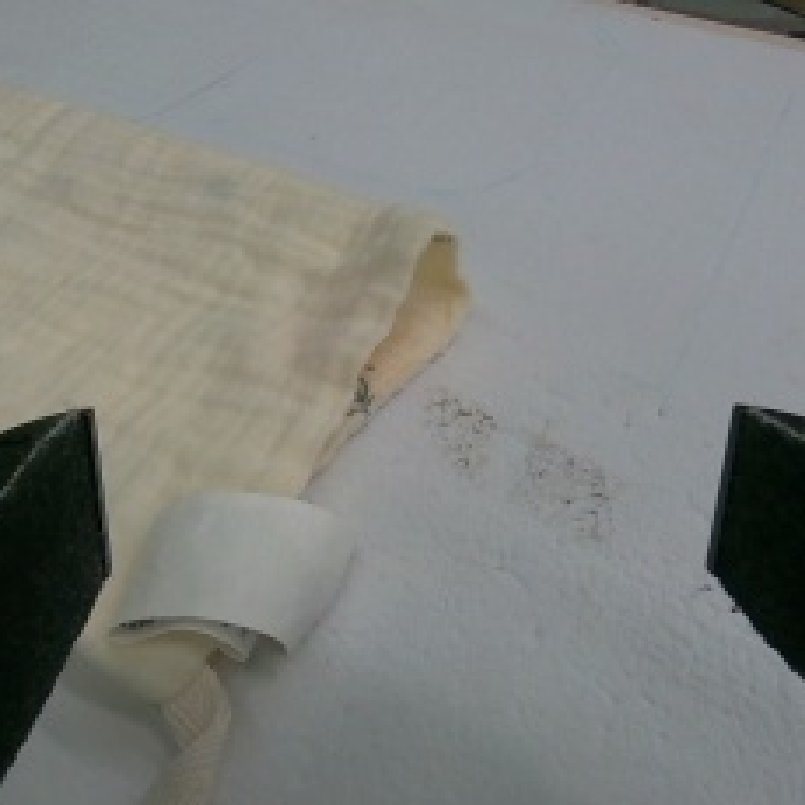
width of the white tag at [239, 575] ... 39 millimeters
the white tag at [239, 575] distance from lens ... 138 millimeters
